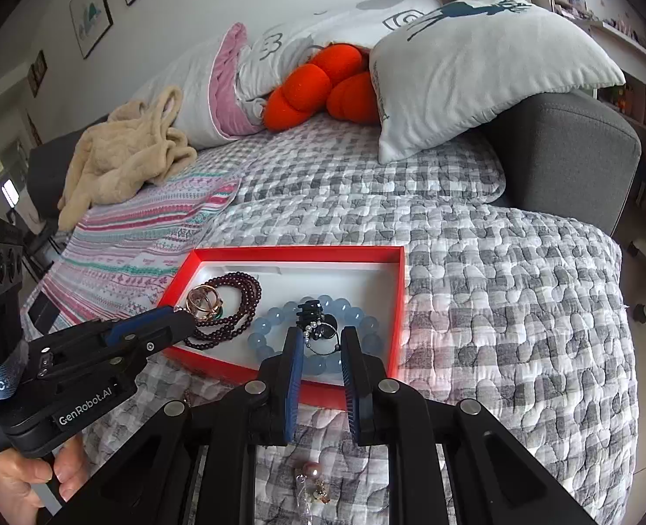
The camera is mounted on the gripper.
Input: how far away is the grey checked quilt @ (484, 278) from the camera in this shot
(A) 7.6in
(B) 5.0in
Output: (A)
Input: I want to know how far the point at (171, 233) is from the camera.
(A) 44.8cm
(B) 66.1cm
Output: (A)
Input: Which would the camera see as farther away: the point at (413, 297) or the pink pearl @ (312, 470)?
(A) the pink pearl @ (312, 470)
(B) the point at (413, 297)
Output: (B)
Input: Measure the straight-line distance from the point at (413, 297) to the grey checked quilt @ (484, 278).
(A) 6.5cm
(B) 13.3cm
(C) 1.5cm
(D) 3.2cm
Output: (A)
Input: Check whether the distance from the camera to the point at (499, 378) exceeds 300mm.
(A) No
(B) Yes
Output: (A)
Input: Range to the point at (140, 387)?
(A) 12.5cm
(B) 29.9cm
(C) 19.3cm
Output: (C)
